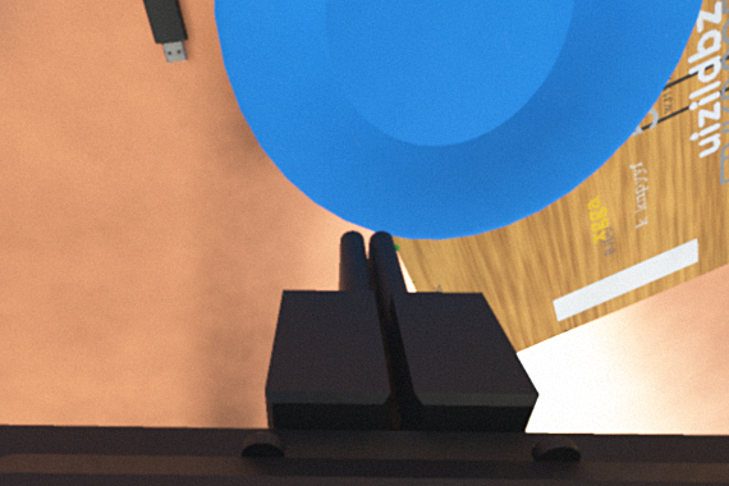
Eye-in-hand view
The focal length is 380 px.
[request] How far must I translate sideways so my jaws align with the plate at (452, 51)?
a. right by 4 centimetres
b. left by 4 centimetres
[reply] a
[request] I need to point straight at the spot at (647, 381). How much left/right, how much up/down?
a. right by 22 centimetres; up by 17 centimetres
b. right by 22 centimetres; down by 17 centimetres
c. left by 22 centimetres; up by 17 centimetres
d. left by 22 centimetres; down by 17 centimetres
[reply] b
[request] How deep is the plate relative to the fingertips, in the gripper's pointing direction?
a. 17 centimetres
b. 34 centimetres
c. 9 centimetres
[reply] c
